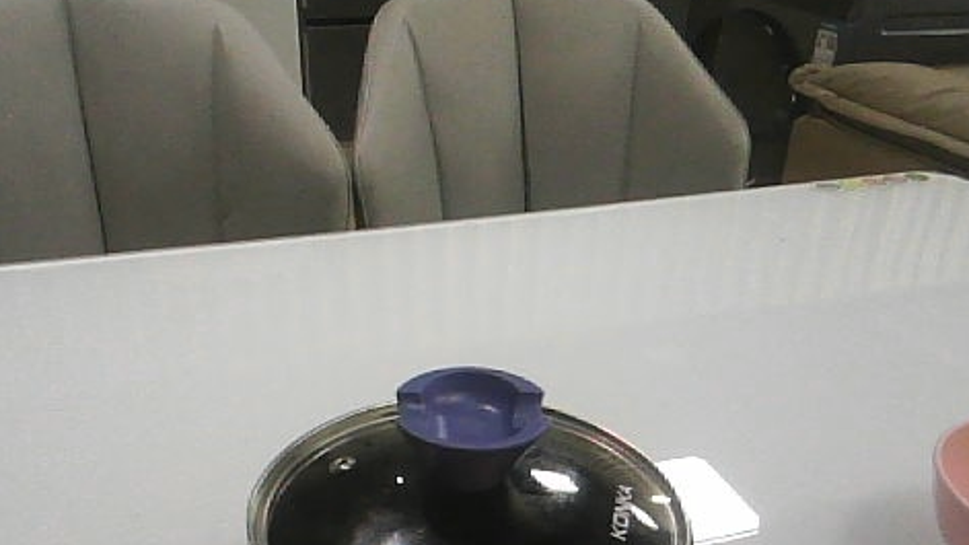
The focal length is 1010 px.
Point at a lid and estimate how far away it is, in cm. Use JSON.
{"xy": [455, 488], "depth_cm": 37.3}
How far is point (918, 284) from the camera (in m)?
0.83
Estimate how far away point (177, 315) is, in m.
0.75
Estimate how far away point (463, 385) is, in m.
0.39
